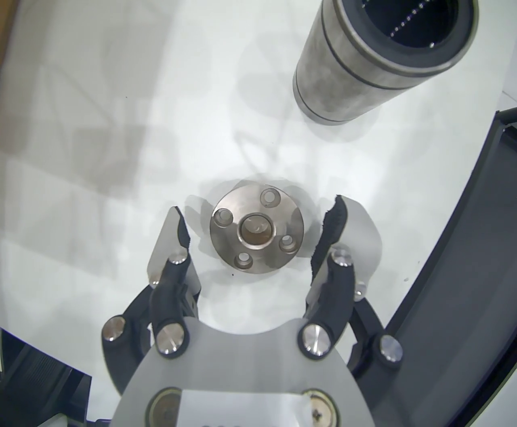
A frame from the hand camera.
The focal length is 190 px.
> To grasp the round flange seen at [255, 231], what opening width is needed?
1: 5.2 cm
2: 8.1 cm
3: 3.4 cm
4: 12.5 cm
1: 5.2 cm
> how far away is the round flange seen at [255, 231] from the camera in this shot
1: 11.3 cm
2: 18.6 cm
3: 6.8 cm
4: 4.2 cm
1: 11.3 cm
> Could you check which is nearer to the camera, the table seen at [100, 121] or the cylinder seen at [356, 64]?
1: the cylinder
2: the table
1: the cylinder
